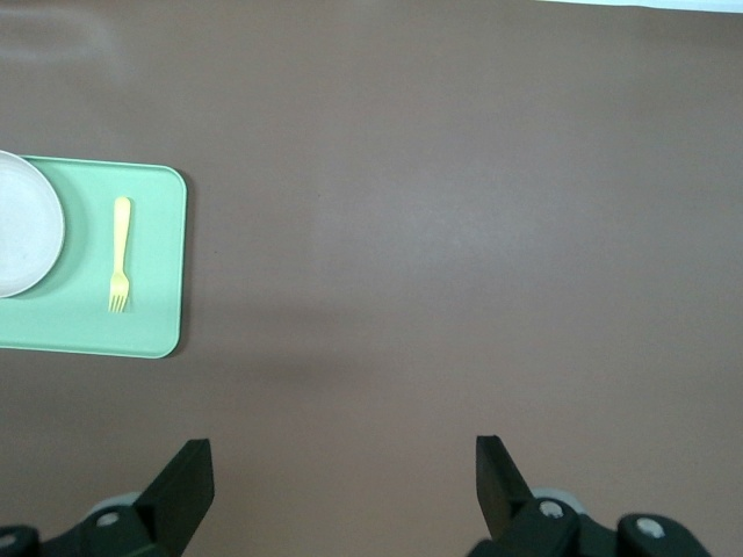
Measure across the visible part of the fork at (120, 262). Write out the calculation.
Real size ≈ 15.9 cm
Endpoints: (118, 311), (124, 197)
Apparent size = √((124 - 118)² + (311 - 197)²) = 114 px
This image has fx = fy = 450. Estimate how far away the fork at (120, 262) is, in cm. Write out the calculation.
Distance from the camera = focal length × real size / apparent size = 450 × 15.9 / 114 = 62.8 cm
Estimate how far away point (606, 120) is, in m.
0.617
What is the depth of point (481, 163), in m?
0.619
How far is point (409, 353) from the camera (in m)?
0.631
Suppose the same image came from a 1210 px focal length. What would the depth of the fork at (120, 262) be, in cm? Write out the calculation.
Distance from the camera = focal length × real size / apparent size = 1210 × 15.9 / 114 = 168.8 cm
